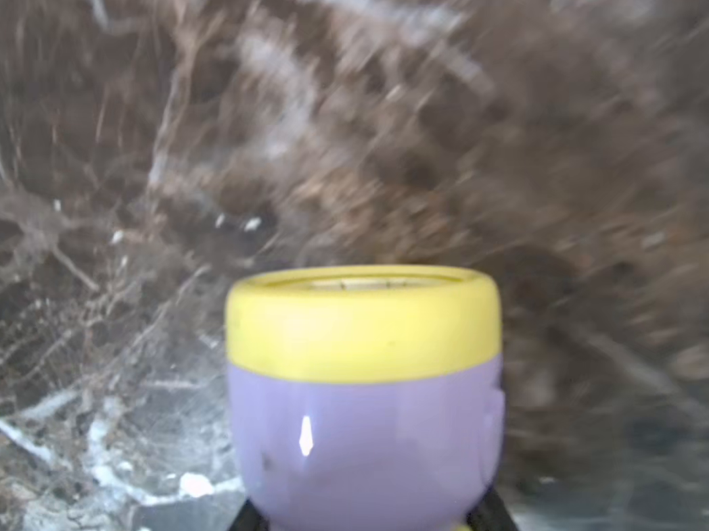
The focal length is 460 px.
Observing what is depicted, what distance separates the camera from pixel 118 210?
12.9 centimetres

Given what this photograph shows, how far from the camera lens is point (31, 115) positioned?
0.431 ft

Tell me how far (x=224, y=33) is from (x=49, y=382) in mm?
106

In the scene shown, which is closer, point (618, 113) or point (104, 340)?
point (618, 113)

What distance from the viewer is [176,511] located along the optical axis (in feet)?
0.438

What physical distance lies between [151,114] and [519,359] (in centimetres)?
11.3

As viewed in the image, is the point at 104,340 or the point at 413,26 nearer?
the point at 413,26

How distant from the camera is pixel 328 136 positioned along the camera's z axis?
0.115m

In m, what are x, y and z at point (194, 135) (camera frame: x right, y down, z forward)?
(-0.042, -0.033, 0.122)

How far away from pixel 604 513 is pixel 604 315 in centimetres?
4.5

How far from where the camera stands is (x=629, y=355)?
105 millimetres

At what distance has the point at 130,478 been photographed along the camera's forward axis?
135 millimetres

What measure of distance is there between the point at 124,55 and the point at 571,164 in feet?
0.391

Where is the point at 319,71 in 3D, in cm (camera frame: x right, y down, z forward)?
(-0.9, -4.6, 11.4)

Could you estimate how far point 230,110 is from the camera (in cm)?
11.9

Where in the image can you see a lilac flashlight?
[365, 441]

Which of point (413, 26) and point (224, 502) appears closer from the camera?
point (413, 26)

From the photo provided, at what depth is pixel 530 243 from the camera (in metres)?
0.107
